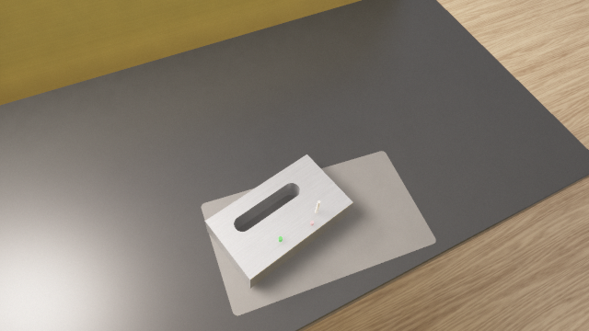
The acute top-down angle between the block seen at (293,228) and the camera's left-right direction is 39 degrees.
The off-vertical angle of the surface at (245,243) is 90 degrees.
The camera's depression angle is 58 degrees.
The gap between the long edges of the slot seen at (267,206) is 1.1 inches.
